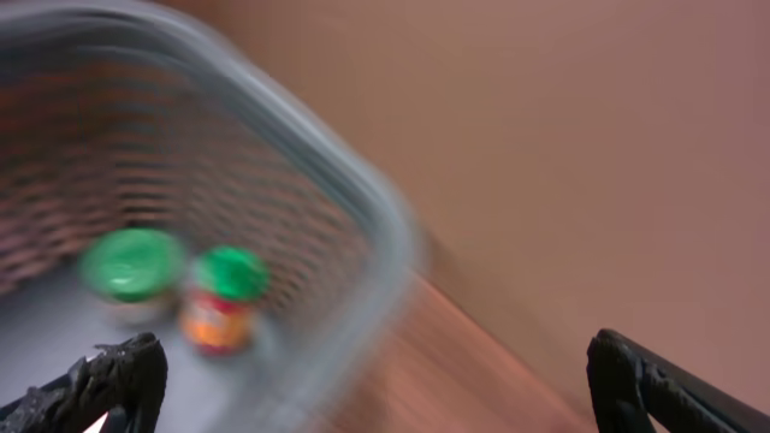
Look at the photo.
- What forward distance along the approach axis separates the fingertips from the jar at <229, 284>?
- Still 17.5 centimeters.
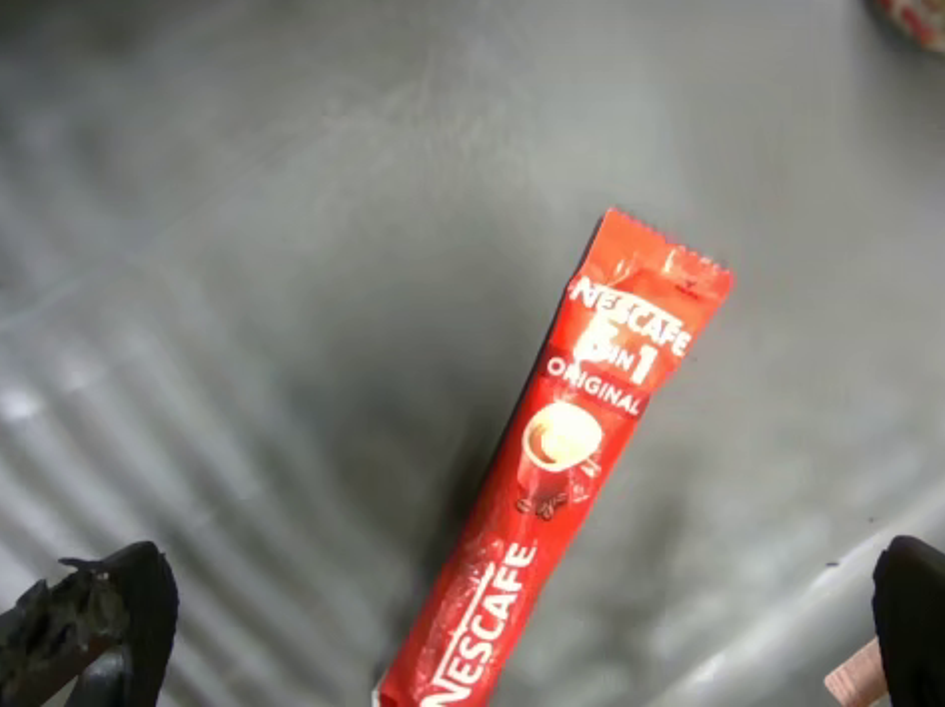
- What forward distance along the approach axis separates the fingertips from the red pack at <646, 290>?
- Still 7.5 centimeters.
